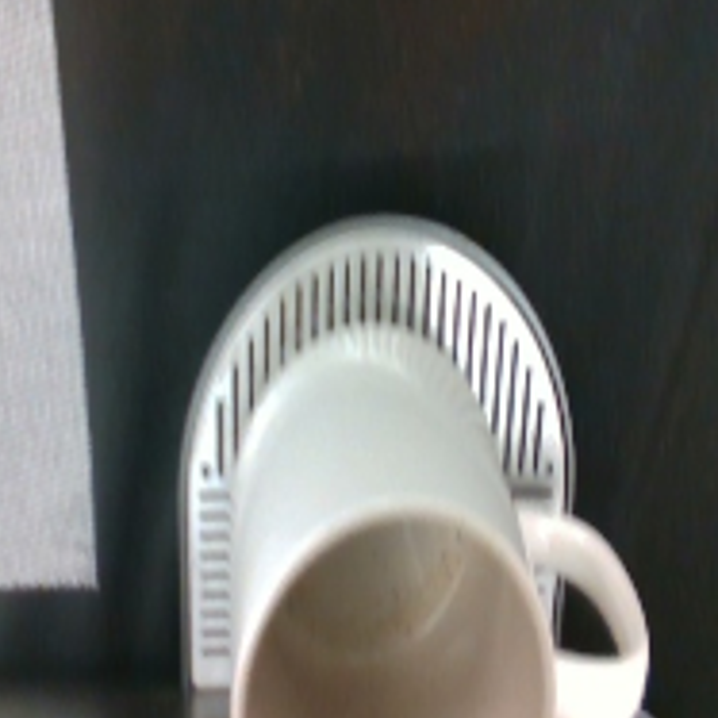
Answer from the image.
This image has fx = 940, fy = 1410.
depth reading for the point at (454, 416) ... 12 in
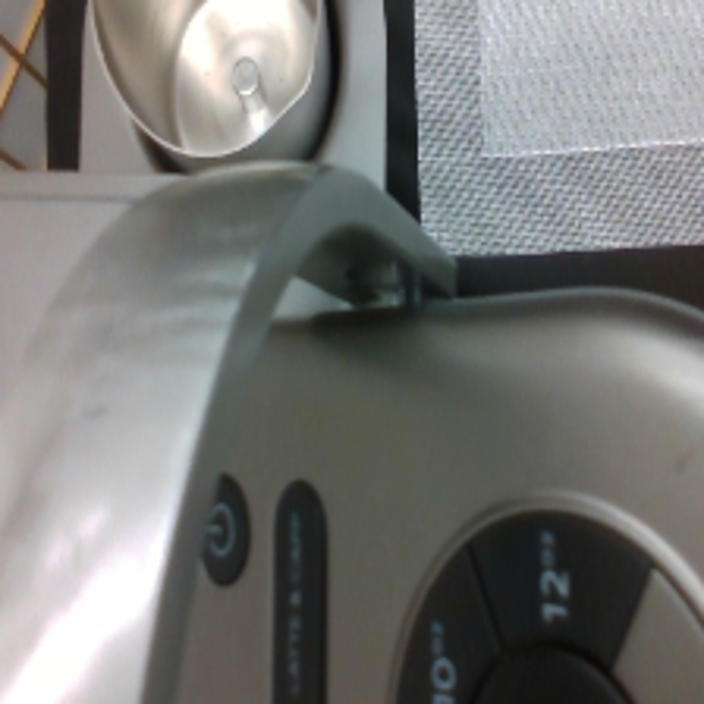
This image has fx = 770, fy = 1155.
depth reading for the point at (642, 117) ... 19 in
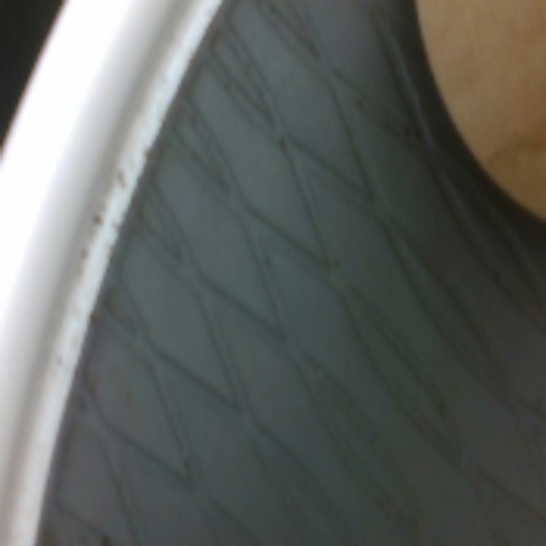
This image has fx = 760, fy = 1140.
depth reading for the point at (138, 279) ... 5 in
